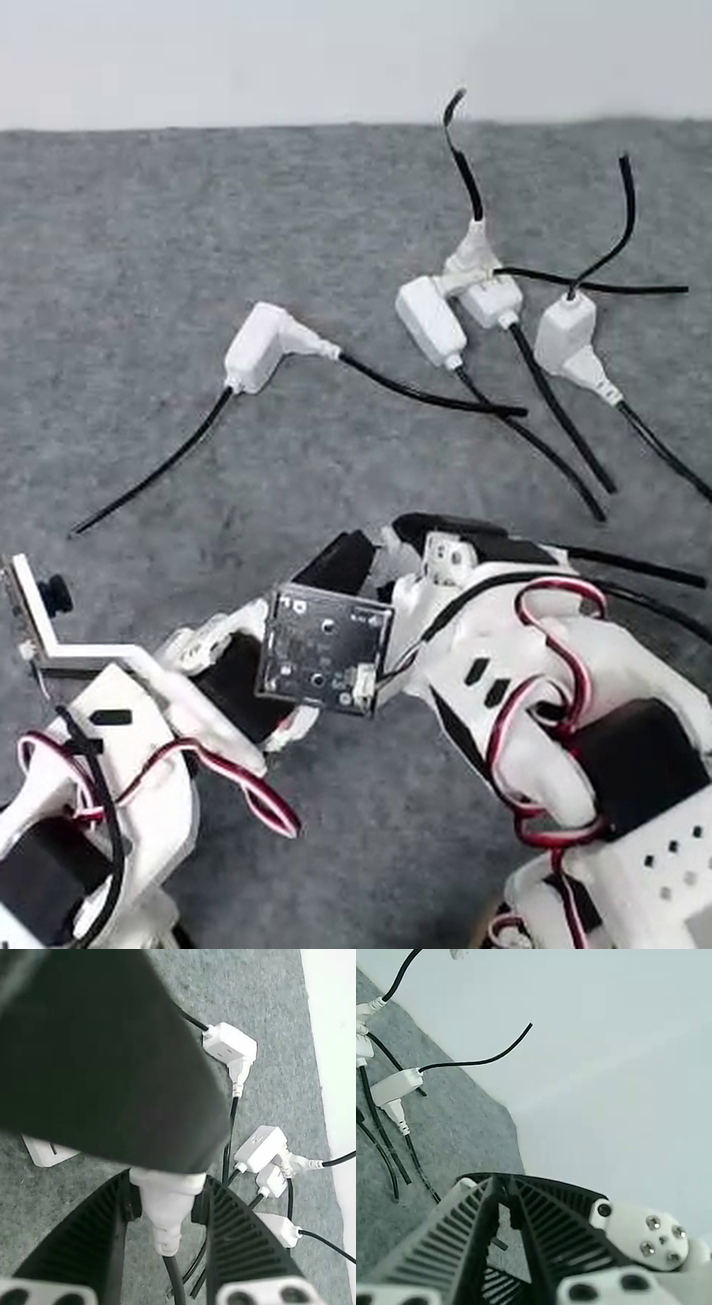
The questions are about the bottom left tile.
**Question:** What depth does the camera see the white plug seen at 164,1226 at?
[A] 0.072 m
[B] 0.125 m
**Answer:** [B] 0.125 m

**Question:** What depth does the camera see the point at 80,1294 at?
[A] 0.152 m
[B] 0.071 m
**Answer:** [B] 0.071 m

**Question:** What depth does the camera see the point at 269,1289 at?
[A] 0.049 m
[B] 0.177 m
[C] 0.115 m
[D] 0.075 m
**Answer:** [D] 0.075 m

**Question:** What depth does the camera see the point at 168,983 at?
[A] 0.293 m
[B] 0.566 m
**Answer:** [A] 0.293 m

**Question:** What depth does the camera see the point at 98,1256 at?
[A] 0.136 m
[B] 0.086 m
**Answer:** [B] 0.086 m

